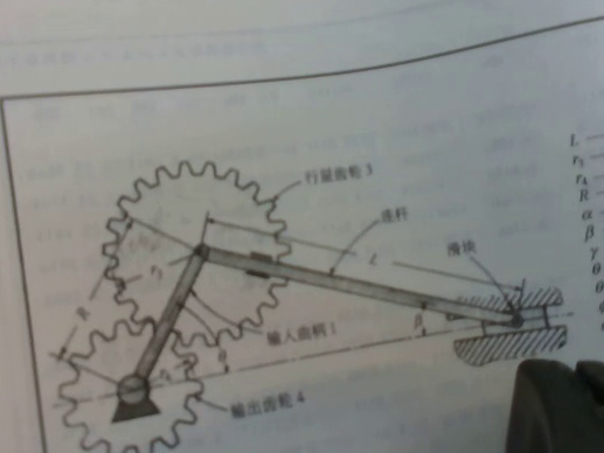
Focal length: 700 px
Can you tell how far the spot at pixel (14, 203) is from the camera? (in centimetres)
11.3
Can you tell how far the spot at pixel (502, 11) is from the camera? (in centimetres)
13.7
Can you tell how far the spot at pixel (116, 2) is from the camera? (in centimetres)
12.2
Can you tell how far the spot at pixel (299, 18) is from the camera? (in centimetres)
12.8
